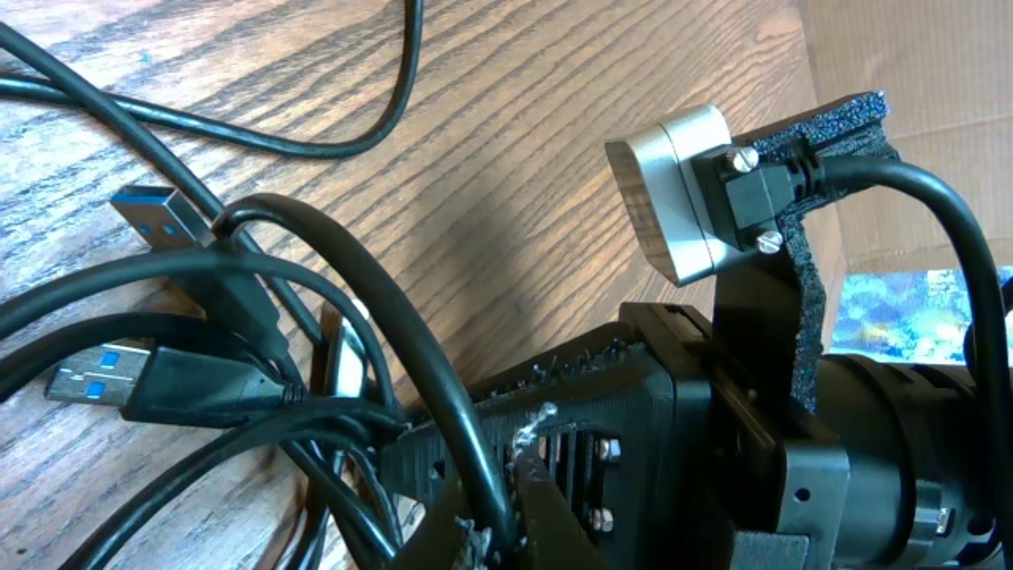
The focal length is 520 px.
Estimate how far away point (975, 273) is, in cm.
11.9
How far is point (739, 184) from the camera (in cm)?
11.3
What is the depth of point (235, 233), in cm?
10.7
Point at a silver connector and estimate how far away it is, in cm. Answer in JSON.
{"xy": [97, 374], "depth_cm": 10.4}
